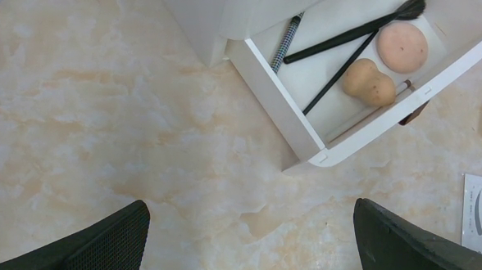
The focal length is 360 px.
Q: Under 0.7 metres from my fingertips to the drawer at pixel (463, 27)?
A: yep
